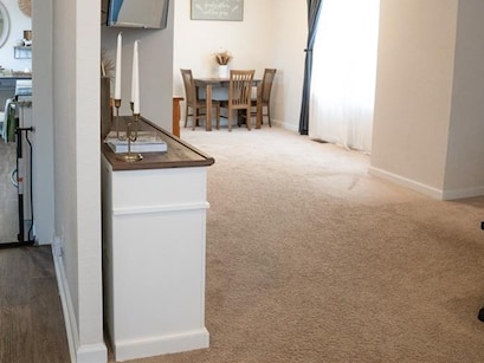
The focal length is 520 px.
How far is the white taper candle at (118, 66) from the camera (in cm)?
205.7
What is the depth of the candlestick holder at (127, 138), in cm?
205.1
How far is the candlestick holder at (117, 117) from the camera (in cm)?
211.5
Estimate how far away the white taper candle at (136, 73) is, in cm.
203.5
